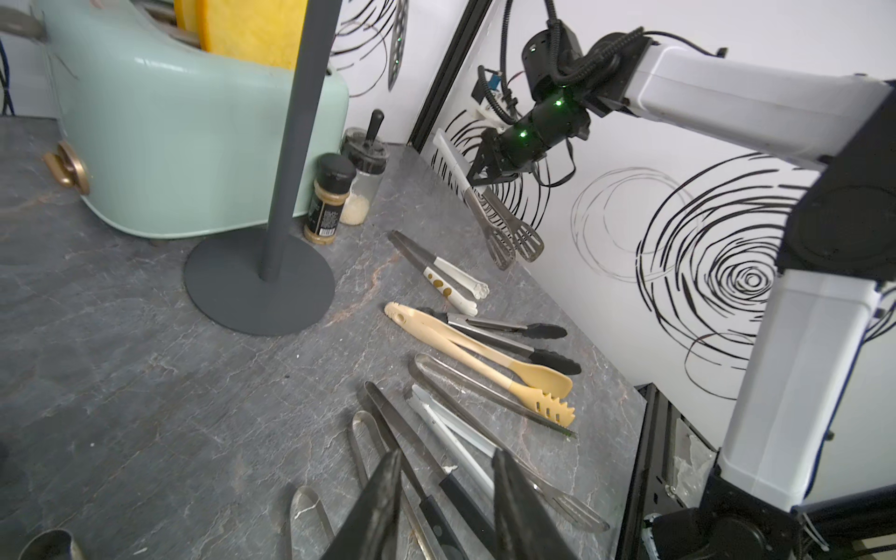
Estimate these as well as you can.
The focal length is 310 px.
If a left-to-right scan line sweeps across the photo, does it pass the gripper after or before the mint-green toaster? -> after
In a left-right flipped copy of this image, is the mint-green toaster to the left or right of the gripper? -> right
